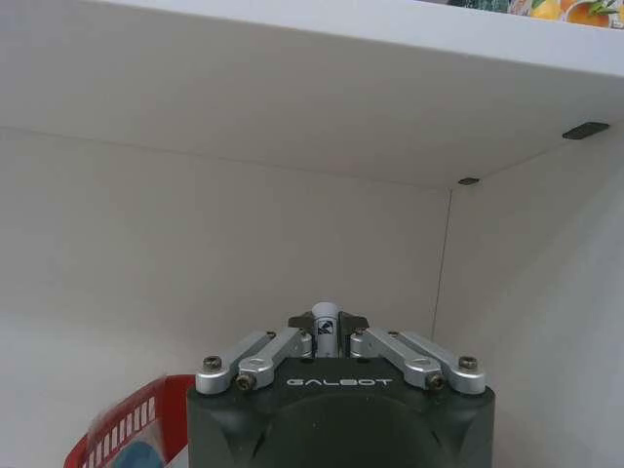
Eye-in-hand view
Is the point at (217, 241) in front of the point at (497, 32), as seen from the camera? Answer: Nope.
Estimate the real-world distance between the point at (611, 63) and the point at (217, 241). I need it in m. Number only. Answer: 0.303
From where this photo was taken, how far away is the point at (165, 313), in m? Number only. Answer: 0.357
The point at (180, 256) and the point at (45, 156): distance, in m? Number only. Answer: 0.159
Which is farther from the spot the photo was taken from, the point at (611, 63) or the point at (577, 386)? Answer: point at (577, 386)
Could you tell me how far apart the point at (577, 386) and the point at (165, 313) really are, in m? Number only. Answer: 0.316
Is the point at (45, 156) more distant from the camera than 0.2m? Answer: Yep.
